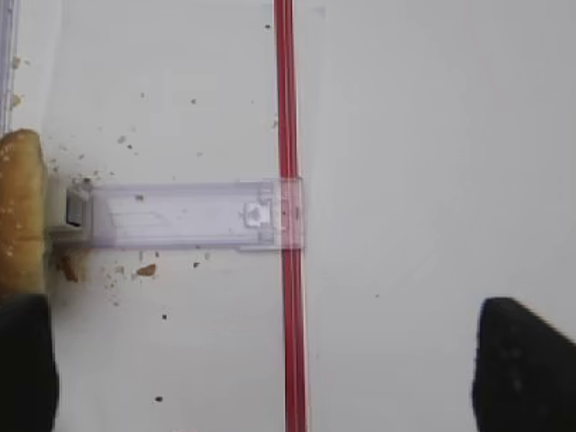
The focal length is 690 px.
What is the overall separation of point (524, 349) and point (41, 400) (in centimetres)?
7.5

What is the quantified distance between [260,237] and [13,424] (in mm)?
271

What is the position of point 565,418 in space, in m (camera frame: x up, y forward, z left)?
(-0.025, 0.092, -0.035)

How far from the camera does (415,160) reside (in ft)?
1.252

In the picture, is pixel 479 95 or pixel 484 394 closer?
pixel 484 394

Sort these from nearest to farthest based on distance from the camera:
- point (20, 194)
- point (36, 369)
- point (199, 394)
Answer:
point (36, 369)
point (20, 194)
point (199, 394)

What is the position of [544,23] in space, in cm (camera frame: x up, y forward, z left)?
(11.2, 39.7, -14.8)

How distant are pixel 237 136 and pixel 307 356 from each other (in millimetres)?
124

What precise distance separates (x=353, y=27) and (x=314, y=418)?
21.6 cm

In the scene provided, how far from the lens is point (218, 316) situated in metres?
0.366

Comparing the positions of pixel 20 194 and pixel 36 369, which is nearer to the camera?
pixel 36 369

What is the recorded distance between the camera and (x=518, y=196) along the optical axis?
37.9cm

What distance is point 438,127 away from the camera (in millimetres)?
385

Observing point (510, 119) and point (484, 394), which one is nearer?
point (484, 394)

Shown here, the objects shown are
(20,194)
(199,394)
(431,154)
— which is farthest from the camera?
(431,154)

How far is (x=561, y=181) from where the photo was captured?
0.381m

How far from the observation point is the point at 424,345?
14.39 inches

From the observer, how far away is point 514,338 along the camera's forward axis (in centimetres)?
10.5

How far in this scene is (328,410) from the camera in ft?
1.178

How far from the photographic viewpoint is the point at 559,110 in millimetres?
388

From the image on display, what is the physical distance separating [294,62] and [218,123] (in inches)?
2.23

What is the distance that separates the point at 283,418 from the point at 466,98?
20.0cm

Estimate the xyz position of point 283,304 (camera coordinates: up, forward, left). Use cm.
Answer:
(-4.6, 36.7, 0.3)
